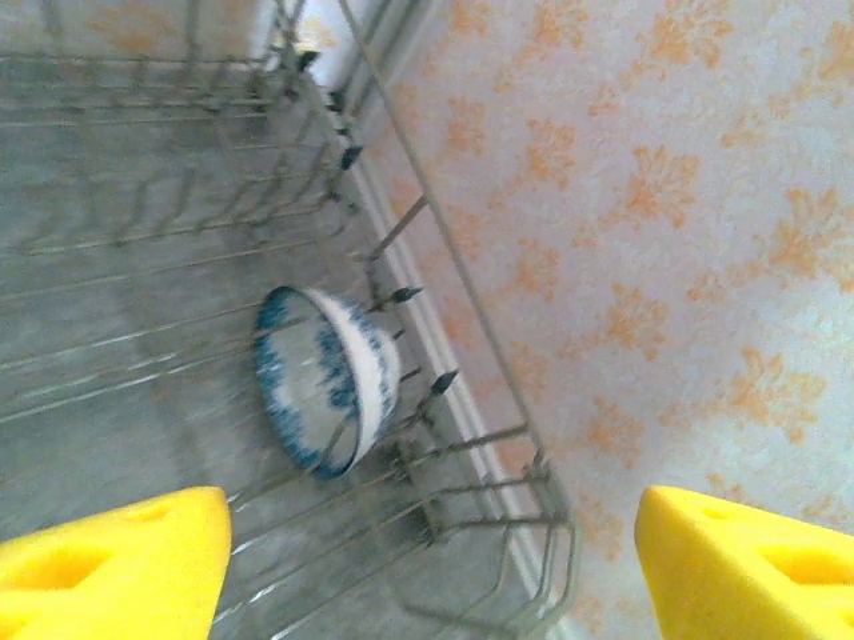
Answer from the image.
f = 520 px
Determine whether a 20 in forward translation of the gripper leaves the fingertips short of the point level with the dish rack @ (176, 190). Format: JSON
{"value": false}
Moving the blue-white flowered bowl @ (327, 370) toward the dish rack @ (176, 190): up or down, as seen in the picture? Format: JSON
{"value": "up"}
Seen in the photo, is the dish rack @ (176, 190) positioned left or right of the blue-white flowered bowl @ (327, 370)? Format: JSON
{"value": "left"}
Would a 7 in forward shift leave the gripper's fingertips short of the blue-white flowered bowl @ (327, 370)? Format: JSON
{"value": true}
